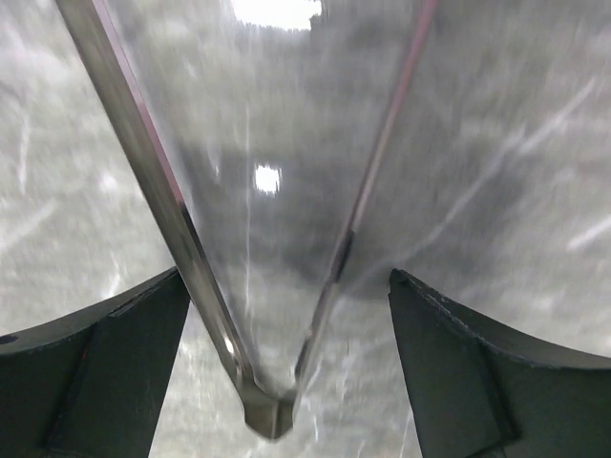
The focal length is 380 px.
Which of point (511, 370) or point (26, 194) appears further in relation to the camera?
point (26, 194)

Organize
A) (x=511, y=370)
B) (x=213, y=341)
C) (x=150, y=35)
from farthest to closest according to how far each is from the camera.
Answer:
1. (x=213, y=341)
2. (x=150, y=35)
3. (x=511, y=370)

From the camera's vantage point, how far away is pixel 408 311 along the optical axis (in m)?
0.126

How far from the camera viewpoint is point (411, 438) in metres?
0.196

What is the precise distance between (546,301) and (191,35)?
166 mm

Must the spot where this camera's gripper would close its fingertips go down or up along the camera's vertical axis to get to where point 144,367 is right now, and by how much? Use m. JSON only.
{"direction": "down", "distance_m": 0.022}

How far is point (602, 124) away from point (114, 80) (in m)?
0.162

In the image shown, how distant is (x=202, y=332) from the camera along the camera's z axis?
178 mm

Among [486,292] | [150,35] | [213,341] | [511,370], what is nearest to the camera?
[511,370]

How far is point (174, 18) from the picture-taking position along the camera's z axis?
11.9 cm

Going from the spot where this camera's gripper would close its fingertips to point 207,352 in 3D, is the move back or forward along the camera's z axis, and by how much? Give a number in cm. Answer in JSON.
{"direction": "forward", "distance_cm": 3.5}

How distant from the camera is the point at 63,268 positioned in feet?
0.559

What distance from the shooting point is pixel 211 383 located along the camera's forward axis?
19.4 centimetres

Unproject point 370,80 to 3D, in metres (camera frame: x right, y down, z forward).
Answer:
(0.022, -0.049, 0.121)

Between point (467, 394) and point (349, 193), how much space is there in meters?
0.079

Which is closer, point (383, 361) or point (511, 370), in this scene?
point (511, 370)

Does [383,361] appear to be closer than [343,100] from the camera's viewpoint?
No

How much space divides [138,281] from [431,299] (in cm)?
12.7

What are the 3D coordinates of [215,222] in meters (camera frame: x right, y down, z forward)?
(-0.036, -0.003, 0.151)

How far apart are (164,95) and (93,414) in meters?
0.100

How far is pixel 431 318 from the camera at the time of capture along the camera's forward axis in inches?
4.01

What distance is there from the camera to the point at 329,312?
0.164 meters

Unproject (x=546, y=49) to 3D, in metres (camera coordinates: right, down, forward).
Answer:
(0.073, -0.055, 0.111)

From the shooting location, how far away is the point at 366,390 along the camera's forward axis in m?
0.183

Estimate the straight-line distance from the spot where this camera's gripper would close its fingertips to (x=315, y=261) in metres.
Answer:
0.013

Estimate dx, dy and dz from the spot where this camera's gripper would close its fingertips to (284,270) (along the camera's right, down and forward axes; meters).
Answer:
(-0.003, -0.001, 0.008)

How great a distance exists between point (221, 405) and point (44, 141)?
0.497 feet
